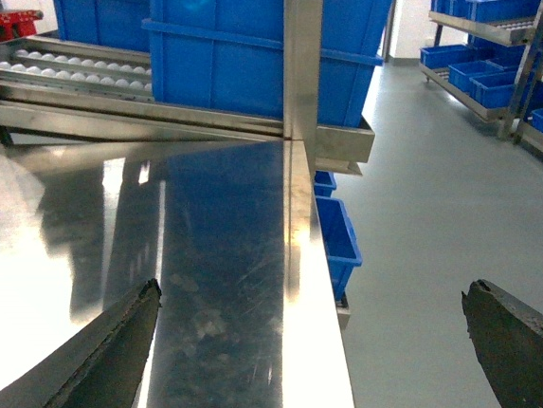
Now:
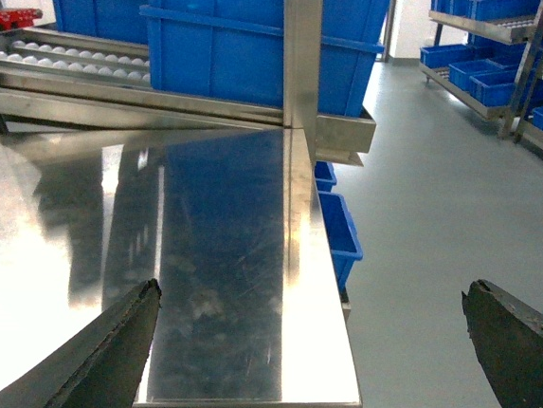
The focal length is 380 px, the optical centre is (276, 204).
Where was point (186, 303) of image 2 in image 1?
[189, 323]
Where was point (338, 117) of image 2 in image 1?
[337, 128]
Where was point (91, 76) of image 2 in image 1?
[93, 86]
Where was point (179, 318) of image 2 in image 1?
[183, 338]
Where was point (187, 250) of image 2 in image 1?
[190, 269]
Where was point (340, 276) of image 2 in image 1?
[340, 283]
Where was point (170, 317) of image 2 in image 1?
[174, 337]
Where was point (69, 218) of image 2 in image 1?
[74, 236]
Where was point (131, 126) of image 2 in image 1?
[133, 138]
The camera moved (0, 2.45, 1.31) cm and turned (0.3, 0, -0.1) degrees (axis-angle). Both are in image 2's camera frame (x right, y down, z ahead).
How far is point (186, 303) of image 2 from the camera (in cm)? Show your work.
Match in image 1: (189, 323)
Lens distortion: small
Without the rotation = (189, 323) rotated by (-0.3, 0, 0.1) degrees = (189, 325)
Shift in y = 325 − 303 = 22 px
Pixels from centre = 325 − 204 = 121 px
Depth = (focal length × move down − pixels from centre × move ahead) ÷ shift = (380 × 2.45 − 121 × 1.31) ÷ 22 = (931 − 158.51) ÷ 22 = 772.49 ÷ 22 = 35.1 cm
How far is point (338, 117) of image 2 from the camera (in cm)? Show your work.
Match in image 1: (337, 128)
Lens distortion: small
Without the rotation = (337, 128) rotated by (-0.3, 0, 0.1) degrees = (337, 130)
Shift in y = 130 − 117 = 13 px
Pixels from centre = 130 − 204 = -74 px
Depth = (focal length × move down − pixels from centre × move ahead) ÷ shift = (380 × 2.45 − (-74) × 1.31) ÷ 13 = (931 − (-96.94)) ÷ 13 = 1027.94 ÷ 13 = 79.1 cm
